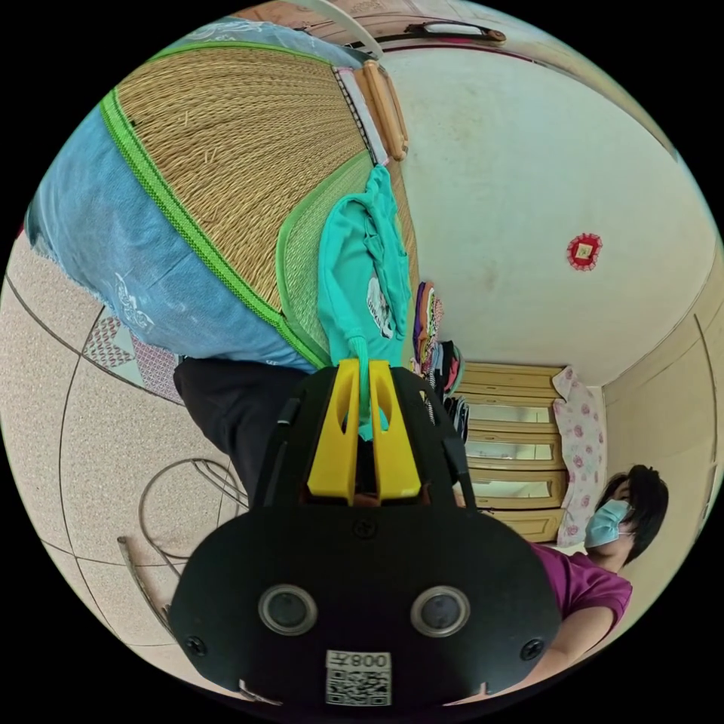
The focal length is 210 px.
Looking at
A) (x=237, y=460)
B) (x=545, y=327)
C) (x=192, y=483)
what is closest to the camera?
(x=237, y=460)

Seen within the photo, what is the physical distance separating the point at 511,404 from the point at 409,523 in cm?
255.4

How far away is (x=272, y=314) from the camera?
8.85 inches

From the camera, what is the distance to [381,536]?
0.045m

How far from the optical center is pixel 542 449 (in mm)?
1697

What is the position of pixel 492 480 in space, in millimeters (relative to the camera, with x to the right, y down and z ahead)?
(1312, 1188, 1767)

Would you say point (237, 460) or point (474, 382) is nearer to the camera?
point (237, 460)

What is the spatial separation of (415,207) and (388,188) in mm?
603

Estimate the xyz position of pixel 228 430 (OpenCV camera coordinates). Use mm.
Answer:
(-211, 99, 276)

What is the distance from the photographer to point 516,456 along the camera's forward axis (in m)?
1.786

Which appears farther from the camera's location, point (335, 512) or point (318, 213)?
point (318, 213)

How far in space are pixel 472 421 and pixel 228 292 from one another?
2419 mm

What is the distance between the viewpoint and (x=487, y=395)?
212.9 cm

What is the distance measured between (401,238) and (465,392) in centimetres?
188.1

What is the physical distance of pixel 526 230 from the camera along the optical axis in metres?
0.889

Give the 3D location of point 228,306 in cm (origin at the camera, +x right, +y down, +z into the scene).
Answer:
(-14.5, -6.3, 19.1)

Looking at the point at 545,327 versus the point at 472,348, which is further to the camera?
the point at 472,348

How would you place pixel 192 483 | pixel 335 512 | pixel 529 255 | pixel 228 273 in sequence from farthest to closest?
pixel 529 255, pixel 192 483, pixel 228 273, pixel 335 512

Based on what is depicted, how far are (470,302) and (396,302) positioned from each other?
1153 mm

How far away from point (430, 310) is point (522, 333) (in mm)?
1124

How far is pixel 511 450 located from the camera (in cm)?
183.0

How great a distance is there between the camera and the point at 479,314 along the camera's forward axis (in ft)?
5.491

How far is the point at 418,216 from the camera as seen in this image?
105.6 cm
